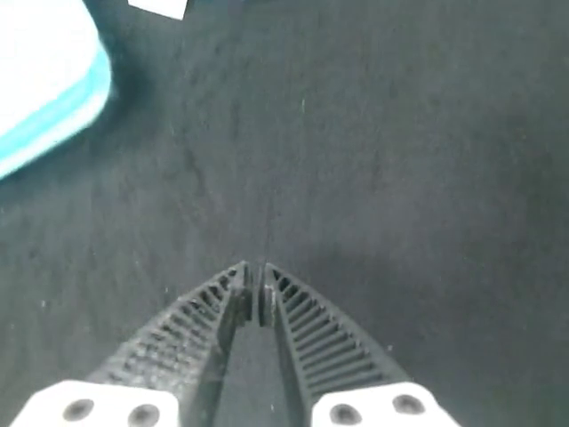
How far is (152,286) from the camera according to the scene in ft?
0.53

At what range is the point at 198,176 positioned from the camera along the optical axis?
0.563 feet

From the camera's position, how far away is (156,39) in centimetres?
19.0

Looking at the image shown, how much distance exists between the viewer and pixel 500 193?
165mm

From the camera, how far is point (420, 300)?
15.5cm

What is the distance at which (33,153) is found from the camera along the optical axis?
0.574 ft

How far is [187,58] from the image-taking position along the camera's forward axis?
0.19 meters

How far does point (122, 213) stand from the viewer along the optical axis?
16.9 cm

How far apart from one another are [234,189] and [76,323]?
8.0 centimetres

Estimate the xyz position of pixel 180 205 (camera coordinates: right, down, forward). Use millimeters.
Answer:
(-41, -1, 169)

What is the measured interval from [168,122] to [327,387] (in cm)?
13.5

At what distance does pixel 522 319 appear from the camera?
0.15m

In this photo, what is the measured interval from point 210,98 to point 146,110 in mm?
29

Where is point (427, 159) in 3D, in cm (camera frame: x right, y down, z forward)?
(6.2, -2.1, 17.0)

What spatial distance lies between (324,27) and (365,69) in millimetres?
28

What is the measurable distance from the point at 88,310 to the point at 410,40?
0.586 feet

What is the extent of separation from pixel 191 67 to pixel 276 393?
14.3 centimetres

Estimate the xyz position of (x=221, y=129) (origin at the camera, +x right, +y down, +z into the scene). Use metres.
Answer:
(-0.025, -0.035, 0.177)
